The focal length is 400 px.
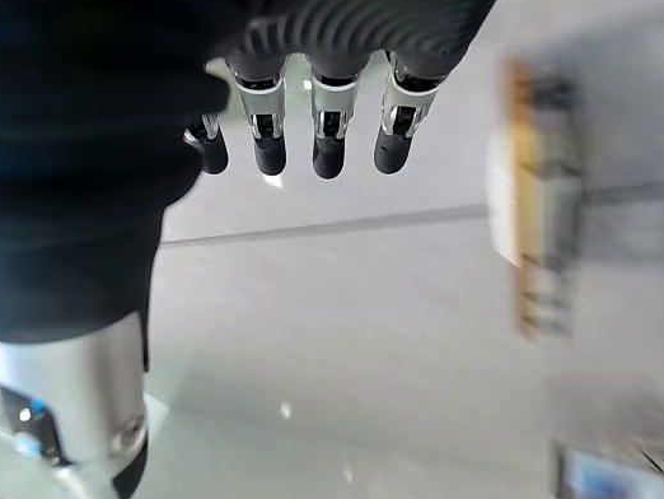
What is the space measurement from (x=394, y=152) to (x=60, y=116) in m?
0.153

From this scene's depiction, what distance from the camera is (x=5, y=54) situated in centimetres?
4.0

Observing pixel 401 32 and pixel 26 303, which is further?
pixel 401 32

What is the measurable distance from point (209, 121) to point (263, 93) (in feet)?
0.066

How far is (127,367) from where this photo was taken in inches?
3.33

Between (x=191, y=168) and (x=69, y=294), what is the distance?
27 millimetres

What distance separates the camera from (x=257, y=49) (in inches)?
3.80

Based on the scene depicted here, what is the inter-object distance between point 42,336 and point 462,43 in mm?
94

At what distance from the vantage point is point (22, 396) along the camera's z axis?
6.4 centimetres

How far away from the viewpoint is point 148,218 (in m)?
0.061

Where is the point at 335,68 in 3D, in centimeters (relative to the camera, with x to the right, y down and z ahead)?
(0.1, -5.0, 11.3)

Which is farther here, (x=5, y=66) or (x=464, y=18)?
(x=464, y=18)

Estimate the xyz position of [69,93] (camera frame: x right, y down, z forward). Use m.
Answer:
(-0.031, -0.018, 0.045)

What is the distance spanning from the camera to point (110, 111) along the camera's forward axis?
4.9 centimetres

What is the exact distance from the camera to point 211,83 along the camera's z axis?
6.3 centimetres

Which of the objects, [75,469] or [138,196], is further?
[75,469]

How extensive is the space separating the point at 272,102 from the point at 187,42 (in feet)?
0.288

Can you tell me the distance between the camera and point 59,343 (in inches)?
2.37

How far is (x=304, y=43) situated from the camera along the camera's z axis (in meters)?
0.088

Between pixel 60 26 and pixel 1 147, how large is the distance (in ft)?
0.049

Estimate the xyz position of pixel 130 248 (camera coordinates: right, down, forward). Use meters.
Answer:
(-0.032, 0.000, 0.062)
